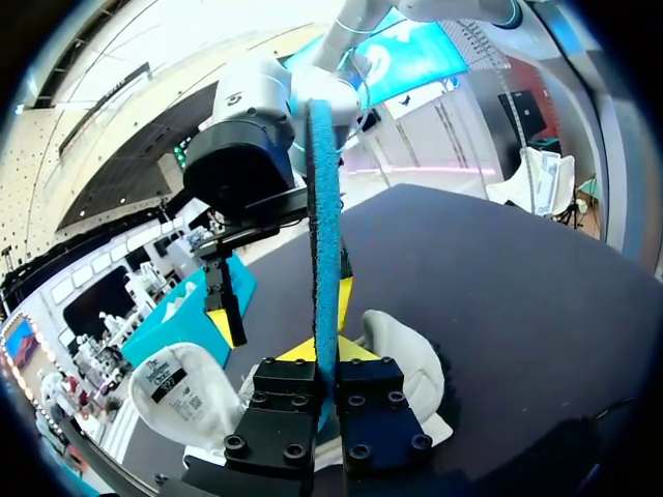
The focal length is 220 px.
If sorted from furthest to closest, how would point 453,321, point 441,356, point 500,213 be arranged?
1. point 500,213
2. point 453,321
3. point 441,356

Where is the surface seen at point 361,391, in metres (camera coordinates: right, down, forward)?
(0.012, 0.051, 0.069)

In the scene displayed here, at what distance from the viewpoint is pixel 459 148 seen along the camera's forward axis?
2.77m

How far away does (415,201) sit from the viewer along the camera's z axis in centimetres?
60.9

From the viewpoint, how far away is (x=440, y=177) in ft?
10.83

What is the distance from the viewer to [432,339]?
0.21m

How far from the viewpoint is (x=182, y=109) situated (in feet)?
12.91

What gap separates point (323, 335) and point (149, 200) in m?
8.34

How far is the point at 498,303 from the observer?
0.632ft

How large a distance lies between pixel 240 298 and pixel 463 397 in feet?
1.75

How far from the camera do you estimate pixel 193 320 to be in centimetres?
33.7

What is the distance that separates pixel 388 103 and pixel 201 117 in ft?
17.33

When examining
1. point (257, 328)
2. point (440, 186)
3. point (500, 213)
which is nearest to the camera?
point (500, 213)

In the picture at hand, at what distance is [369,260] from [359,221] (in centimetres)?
28.1

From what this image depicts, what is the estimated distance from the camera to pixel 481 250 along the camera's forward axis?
0.28 metres

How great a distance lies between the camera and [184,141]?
5.31 metres

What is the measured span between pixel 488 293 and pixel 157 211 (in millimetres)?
8189

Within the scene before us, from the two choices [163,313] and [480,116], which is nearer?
[163,313]

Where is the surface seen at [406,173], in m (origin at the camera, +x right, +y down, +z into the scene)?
(1.760, -1.834, 4.561)

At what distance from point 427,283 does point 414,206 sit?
1.137 feet

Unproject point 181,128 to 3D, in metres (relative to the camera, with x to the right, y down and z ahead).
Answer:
(-4.436, -3.750, 4.671)

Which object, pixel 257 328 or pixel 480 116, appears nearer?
pixel 257 328

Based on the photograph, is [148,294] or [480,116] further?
[148,294]
